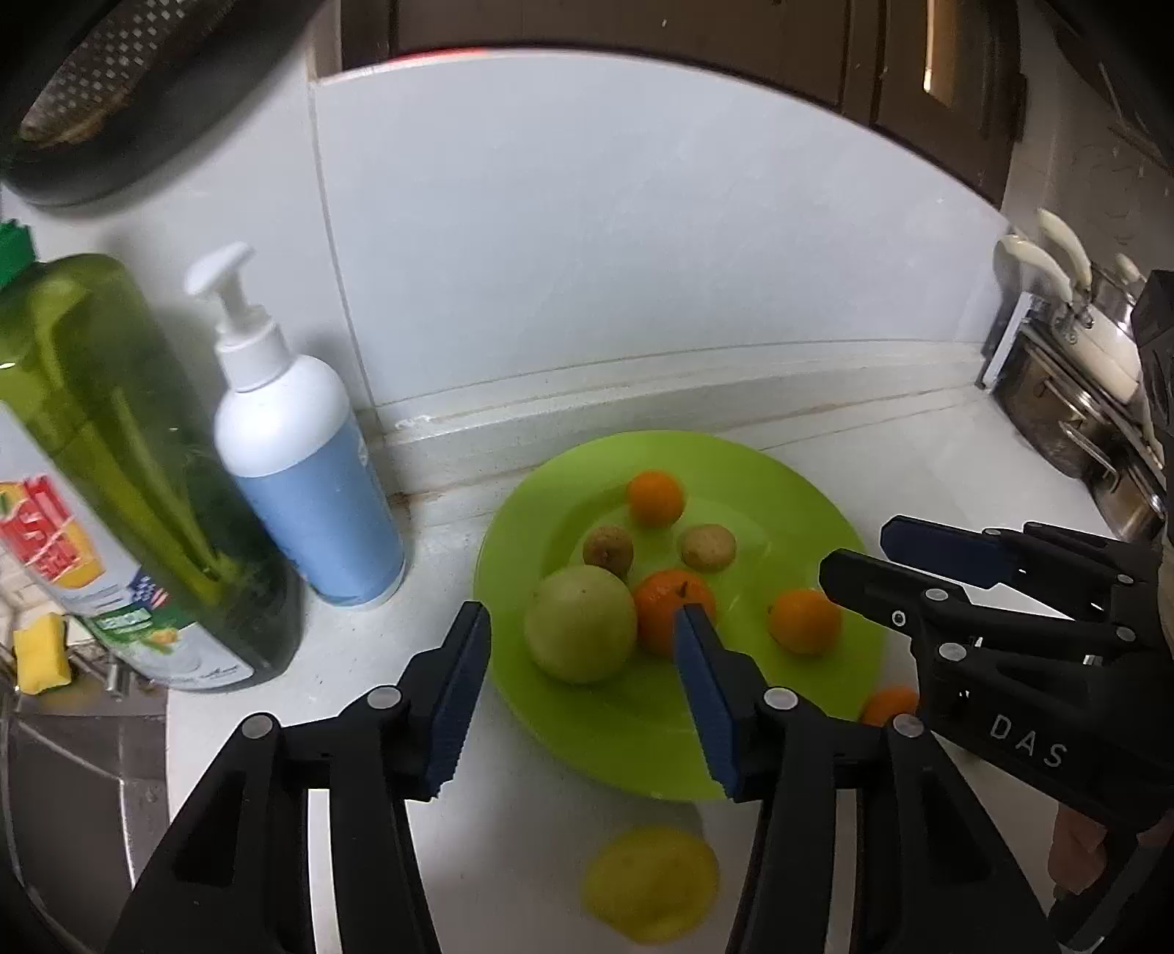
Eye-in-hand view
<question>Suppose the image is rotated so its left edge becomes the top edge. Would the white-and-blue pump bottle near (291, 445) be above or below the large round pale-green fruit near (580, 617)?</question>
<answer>above</answer>
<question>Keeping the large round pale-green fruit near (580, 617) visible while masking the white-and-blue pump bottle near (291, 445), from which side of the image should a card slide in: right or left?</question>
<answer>left</answer>
